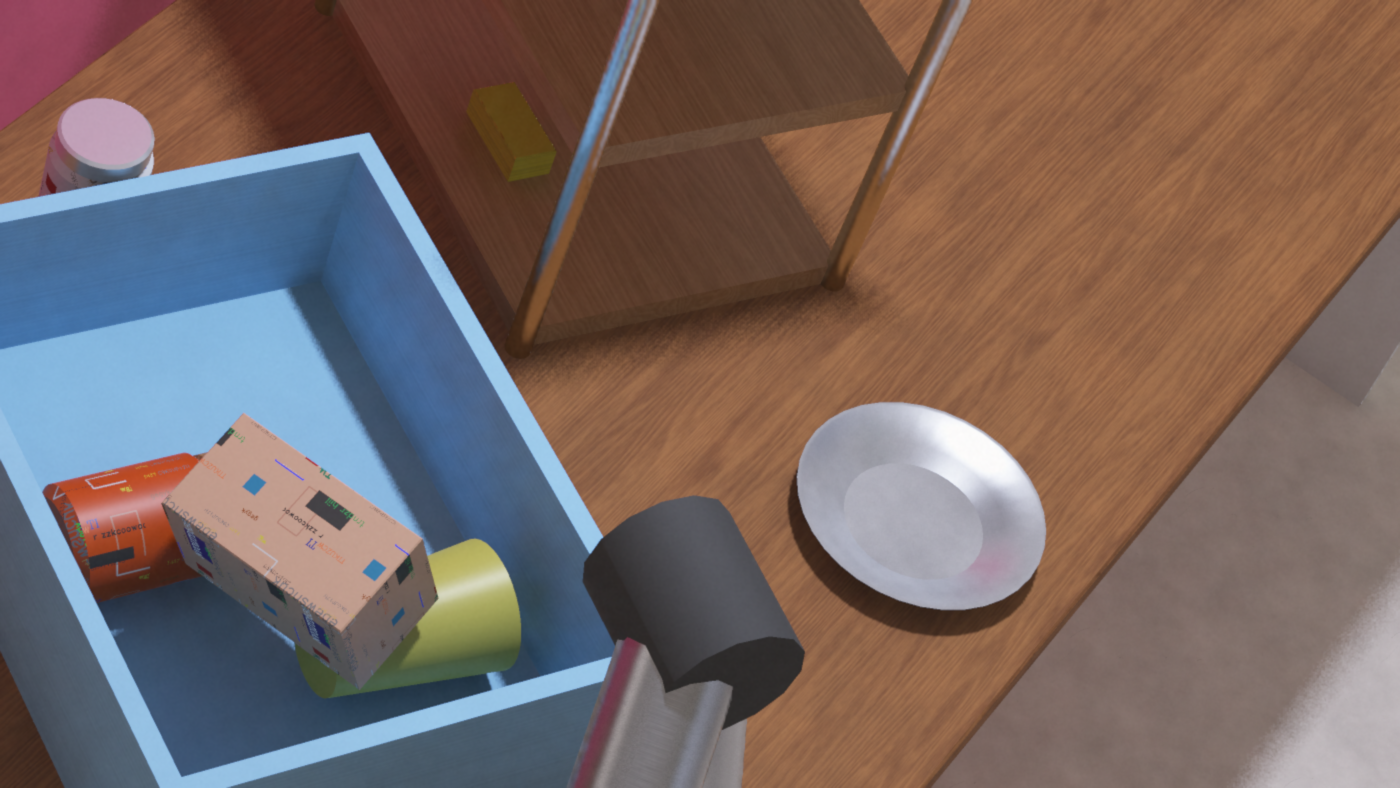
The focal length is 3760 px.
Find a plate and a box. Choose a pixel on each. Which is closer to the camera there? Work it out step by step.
Plate: pixel (921, 505), depth ≈ 232.3 cm
Box: pixel (301, 550), depth ≈ 199.5 cm
Depths: 199.5 < 232.3
Answer: box
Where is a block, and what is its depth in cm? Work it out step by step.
Position in the image: (511, 131)
Edges: (485, 87), (537, 175)
Span in pixels = sqrt((537 - 485)^2 + (175 - 87)^2) = 102 px
Physical span ≈ 6.8 cm
Distance from the camera = focal length * physical span / span in pixels = 3760 * 6.8 / 102 = 250.7 cm
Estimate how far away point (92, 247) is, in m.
2.172
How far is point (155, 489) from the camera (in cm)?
208.2
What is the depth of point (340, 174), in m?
2.232
